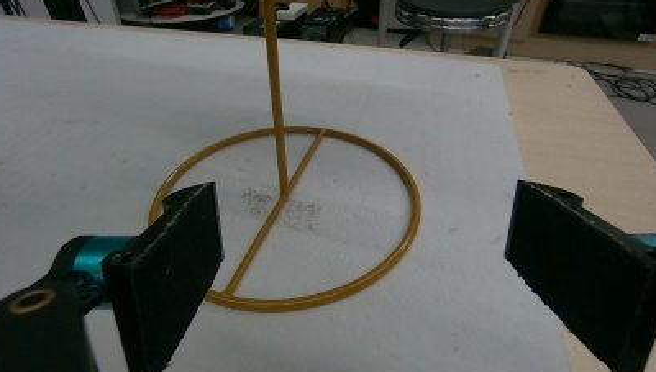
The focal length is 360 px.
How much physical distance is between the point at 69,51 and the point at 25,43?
84mm

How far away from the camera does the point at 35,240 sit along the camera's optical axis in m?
0.188

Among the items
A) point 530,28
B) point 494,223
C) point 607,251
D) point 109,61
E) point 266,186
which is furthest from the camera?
point 530,28

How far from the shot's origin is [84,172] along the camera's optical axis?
236 millimetres

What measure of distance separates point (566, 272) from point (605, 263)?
0.012 metres

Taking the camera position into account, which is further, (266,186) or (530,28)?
(530,28)

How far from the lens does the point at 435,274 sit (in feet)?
0.564

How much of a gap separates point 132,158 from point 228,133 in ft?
0.230

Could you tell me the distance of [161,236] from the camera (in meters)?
0.071

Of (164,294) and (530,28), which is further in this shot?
(530,28)

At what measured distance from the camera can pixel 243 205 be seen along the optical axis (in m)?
0.210

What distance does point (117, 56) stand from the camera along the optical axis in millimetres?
414

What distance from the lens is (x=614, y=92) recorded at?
71.08 inches

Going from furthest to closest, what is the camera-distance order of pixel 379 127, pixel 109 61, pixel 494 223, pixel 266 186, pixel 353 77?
pixel 109 61 > pixel 353 77 > pixel 379 127 > pixel 266 186 > pixel 494 223

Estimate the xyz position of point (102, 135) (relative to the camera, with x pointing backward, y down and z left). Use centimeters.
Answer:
(-27.4, -4.0, 17.5)

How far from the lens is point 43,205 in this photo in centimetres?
20.9

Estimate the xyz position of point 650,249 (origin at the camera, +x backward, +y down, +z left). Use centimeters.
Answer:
(-6.5, 1.2, -5.9)

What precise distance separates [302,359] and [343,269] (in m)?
0.048

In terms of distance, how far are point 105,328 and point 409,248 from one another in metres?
0.142

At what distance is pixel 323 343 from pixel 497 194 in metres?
0.142

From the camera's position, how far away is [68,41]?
0.459 metres

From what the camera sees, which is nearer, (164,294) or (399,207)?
(164,294)

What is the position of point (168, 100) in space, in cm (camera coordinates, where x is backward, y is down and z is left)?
(-32.0, -7.7, 14.5)
